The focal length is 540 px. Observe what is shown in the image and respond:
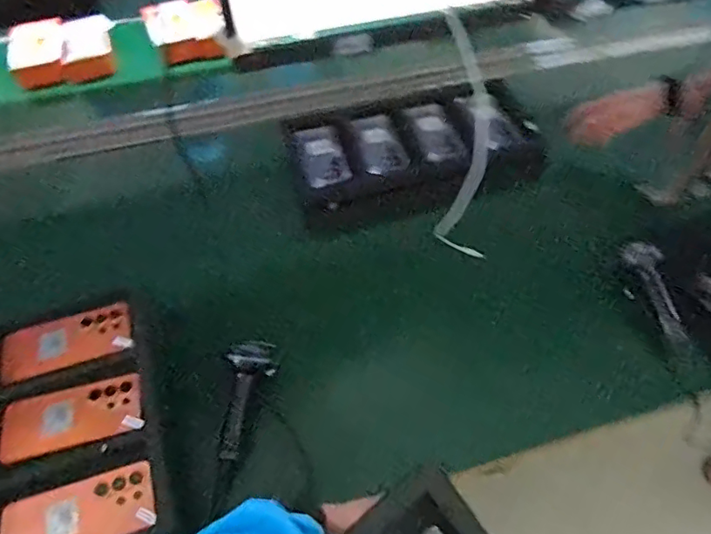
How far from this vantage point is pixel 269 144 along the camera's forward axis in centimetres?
110.1

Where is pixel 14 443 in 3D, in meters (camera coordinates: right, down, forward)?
(-0.435, 0.223, 0.730)

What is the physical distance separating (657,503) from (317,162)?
3.789 ft

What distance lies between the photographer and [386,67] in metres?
1.244

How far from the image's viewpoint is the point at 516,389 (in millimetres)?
921

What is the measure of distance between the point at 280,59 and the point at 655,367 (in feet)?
2.474

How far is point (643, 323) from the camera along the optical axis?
90.4 cm

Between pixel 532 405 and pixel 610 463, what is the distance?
2.049ft

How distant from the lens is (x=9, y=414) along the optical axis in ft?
2.463

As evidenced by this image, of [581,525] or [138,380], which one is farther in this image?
[581,525]

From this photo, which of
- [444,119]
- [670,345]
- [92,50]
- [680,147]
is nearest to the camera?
[670,345]

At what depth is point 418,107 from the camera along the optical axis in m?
1.152

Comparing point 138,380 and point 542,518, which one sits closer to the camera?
point 138,380

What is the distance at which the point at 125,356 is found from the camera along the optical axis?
793mm

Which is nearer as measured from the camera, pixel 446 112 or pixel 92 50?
pixel 446 112

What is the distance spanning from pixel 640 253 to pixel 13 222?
1.139 metres

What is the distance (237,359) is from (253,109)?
2.032 ft

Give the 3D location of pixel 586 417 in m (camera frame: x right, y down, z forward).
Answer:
(0.367, 0.235, 0.870)

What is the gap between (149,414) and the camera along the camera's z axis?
745 mm

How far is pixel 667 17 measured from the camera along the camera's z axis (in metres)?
1.174

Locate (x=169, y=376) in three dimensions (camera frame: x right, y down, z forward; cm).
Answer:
(-25.7, 14.9, 77.5)

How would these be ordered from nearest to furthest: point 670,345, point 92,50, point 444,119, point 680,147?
point 670,345
point 680,147
point 444,119
point 92,50

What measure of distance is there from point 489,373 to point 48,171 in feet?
3.167
